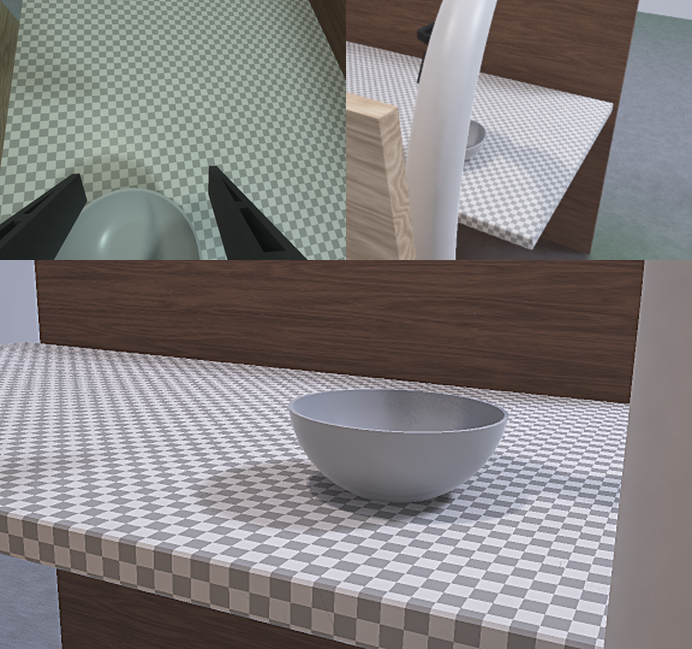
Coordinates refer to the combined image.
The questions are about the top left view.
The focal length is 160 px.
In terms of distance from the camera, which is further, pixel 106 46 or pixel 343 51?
pixel 343 51

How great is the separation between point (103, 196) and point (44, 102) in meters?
0.190

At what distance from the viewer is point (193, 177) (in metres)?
0.258

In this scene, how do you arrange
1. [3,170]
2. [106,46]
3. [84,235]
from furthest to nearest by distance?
[106,46]
[3,170]
[84,235]

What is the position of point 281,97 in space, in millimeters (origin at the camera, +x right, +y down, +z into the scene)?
(211, -63, 322)

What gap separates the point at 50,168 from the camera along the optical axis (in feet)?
0.774

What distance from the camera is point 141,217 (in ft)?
0.751

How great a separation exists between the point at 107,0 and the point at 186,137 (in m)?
0.321

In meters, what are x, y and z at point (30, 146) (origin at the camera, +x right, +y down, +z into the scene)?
(-0.209, 0.024, 0.240)

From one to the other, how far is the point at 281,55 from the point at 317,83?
9.1 centimetres

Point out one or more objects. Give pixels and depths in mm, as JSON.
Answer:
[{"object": "bowl", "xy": [131, 229], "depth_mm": 224}]

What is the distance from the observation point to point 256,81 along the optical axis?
326 millimetres

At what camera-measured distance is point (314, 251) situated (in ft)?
0.824

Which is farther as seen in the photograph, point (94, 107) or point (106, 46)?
point (106, 46)

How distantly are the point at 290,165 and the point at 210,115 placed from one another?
0.531 feet

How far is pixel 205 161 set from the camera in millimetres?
268

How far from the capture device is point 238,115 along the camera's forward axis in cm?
30.0

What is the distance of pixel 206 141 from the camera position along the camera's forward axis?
27.7cm
